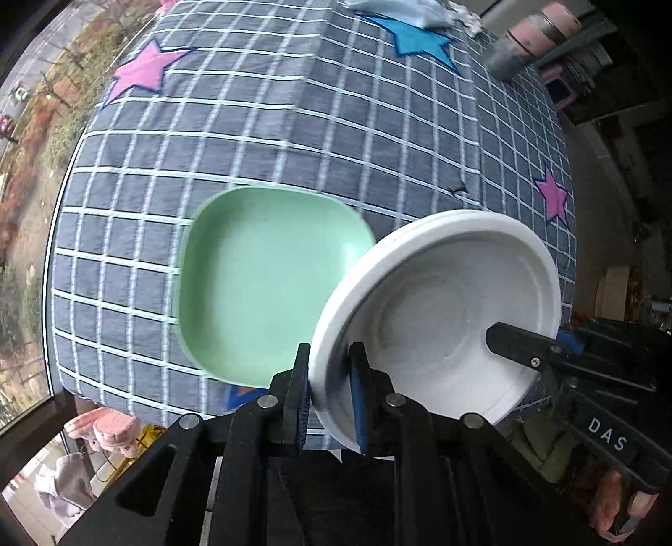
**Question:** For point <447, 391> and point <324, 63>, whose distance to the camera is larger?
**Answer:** point <324, 63>

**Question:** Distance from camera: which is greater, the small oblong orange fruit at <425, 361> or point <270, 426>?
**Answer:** No small oblong orange fruit in view.

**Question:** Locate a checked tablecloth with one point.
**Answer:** <293, 125>

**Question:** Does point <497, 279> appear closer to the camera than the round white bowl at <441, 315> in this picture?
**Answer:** Yes.

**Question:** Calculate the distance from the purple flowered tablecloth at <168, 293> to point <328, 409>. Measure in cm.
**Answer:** Purple flowered tablecloth not found.

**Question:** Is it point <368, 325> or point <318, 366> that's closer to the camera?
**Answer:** point <318, 366>

